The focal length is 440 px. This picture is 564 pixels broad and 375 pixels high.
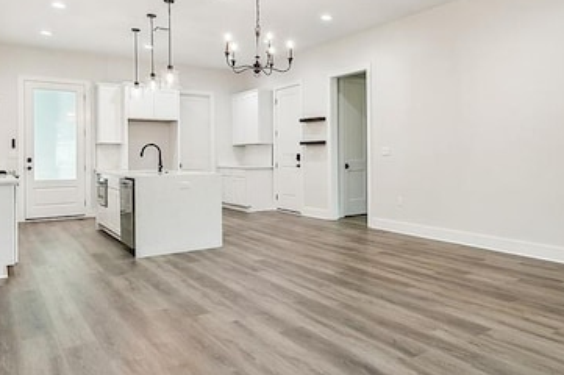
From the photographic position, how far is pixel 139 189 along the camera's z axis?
5.01m

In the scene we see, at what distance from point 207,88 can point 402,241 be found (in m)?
5.92

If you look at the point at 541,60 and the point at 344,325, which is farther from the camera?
the point at 541,60

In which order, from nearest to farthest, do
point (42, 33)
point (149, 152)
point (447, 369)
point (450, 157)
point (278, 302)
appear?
1. point (447, 369)
2. point (278, 302)
3. point (450, 157)
4. point (42, 33)
5. point (149, 152)

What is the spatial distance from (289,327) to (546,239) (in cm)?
296

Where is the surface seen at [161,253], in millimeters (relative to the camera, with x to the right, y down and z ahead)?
(-1274, 715, 5124)

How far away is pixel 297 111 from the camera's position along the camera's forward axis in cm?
806

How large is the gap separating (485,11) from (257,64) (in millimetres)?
2674

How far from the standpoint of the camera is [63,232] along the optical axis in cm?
691

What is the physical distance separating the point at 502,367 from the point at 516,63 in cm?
346

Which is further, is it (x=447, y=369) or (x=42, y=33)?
(x=42, y=33)

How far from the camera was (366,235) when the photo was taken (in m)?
5.90

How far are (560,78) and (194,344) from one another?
4.03m

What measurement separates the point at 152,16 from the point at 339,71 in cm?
284

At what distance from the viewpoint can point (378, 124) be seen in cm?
624

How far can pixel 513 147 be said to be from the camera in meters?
4.45

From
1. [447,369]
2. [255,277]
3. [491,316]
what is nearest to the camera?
[447,369]

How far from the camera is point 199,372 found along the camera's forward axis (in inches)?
93.4

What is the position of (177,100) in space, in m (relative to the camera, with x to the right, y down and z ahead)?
(-1.99, -1.72, 8.92)

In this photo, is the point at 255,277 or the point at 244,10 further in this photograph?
the point at 244,10

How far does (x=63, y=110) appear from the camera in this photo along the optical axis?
8.28 metres

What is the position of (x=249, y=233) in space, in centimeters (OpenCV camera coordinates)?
(-41, 63, 631)

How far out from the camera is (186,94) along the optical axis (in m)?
9.40
